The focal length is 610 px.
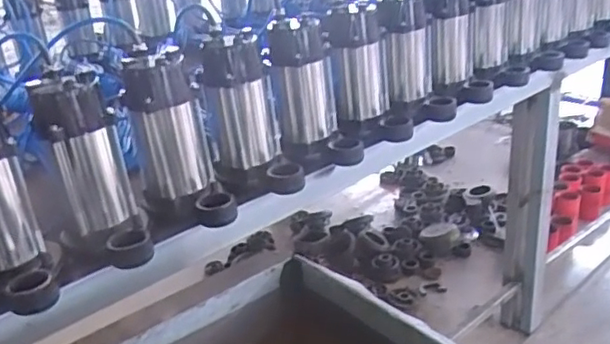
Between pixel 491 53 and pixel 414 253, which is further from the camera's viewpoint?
pixel 414 253

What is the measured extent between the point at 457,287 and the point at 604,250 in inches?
22.65

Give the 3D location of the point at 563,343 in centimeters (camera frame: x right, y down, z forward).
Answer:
(68.5, 45.5, 161.3)

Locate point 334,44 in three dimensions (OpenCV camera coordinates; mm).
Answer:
(50, -215, 1034)

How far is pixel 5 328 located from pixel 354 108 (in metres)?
0.695

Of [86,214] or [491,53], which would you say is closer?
[86,214]

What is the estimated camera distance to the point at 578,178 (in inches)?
84.18

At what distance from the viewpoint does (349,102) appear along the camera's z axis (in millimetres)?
1147

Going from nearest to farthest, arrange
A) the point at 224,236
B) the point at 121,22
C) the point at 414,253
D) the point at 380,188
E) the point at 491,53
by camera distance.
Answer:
the point at 224,236
the point at 491,53
the point at 121,22
the point at 414,253
the point at 380,188

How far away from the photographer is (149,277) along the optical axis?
0.837 metres

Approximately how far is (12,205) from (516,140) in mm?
1188

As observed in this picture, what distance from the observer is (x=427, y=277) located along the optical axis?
1975mm

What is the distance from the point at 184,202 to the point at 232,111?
15.5cm

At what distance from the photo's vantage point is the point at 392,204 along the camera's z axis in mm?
2364

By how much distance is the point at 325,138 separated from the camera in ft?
3.319

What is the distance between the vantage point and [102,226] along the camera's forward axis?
2.665 feet

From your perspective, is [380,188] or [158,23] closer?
[158,23]

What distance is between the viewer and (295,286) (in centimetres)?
78.8

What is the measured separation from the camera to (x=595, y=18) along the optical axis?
160.0cm

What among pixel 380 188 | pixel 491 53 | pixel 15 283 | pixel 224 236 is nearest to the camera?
pixel 15 283

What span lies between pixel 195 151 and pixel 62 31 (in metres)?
1.094

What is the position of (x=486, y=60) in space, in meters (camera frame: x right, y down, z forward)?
(0.407, -0.250, 1.376)

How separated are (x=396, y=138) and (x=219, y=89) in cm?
33.5
